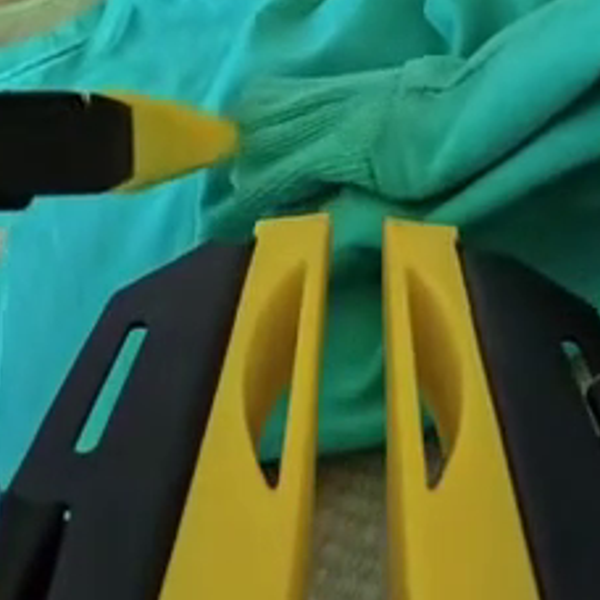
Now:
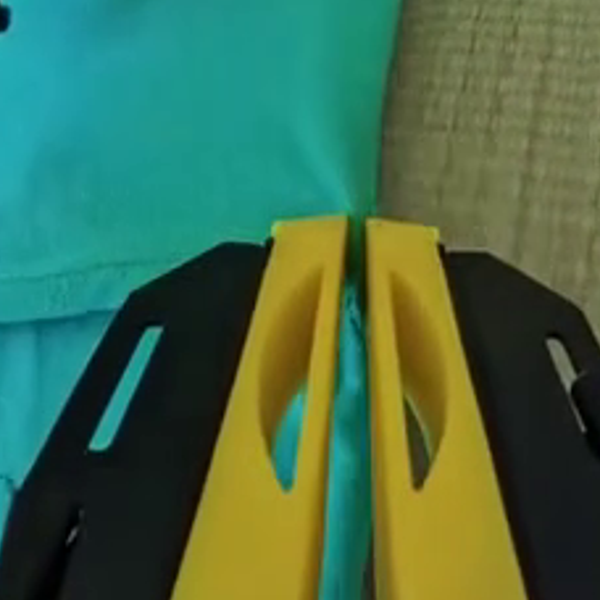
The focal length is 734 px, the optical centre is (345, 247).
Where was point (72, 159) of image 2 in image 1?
[18, 333]
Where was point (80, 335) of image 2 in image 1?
out of view
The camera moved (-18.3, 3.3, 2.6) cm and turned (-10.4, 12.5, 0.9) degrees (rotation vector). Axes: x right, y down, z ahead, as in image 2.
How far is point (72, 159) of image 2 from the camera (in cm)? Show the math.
Match in image 1: (18, 333)
Lens distortion: too large to triangulate
Estimated depth ≈ 42.7 cm
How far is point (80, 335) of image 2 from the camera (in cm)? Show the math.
Match in image 1: out of view, so can't triangulate
Estimated depth ≈ 37.9 cm
